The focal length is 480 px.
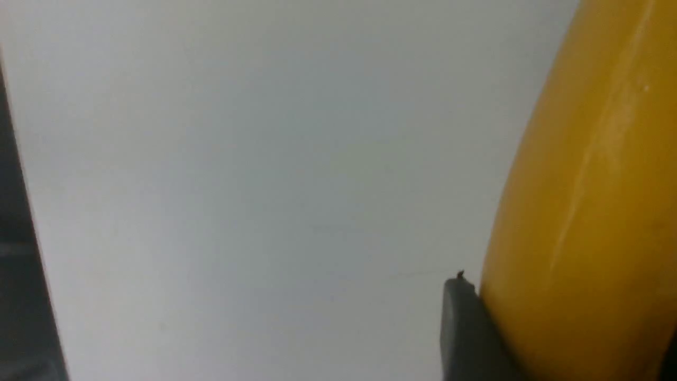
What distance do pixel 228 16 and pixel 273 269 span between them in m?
0.10

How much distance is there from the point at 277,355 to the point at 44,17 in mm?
167

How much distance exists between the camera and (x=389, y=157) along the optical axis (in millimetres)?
195

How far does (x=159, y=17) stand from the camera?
0.625 ft

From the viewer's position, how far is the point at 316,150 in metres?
0.20

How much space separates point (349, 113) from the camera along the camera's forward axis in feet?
0.64

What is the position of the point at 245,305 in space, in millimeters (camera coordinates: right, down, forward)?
(-44, 45, 203)

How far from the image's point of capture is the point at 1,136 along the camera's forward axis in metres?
0.20

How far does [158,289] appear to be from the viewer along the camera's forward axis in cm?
20.3

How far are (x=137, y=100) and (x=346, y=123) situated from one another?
0.09 meters

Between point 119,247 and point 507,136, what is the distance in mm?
166

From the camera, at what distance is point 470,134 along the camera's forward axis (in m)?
0.19

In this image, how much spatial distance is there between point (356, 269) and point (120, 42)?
0.431ft

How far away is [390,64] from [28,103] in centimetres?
14.7

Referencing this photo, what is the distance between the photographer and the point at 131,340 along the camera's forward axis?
206 millimetres

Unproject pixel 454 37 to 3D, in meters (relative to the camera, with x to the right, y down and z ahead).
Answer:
(0.041, -0.063, 0.188)

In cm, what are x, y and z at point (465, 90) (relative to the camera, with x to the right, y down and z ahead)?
(4.6, -4.3, 19.1)

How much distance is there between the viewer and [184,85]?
0.639 feet
